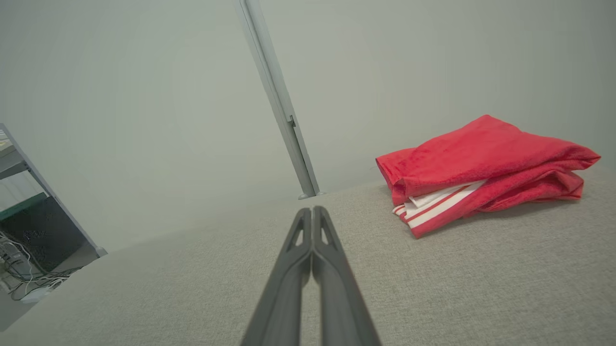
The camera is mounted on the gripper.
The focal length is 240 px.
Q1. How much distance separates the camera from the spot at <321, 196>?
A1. Depth: 46.7 cm.

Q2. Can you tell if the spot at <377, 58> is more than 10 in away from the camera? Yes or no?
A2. yes

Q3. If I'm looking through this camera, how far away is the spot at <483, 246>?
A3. Maybe 23.5 cm.

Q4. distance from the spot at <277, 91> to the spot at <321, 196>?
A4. That's roughly 37.7 cm.

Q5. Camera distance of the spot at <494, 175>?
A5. Estimated at 26.0 cm.

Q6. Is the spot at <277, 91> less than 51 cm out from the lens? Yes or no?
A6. no

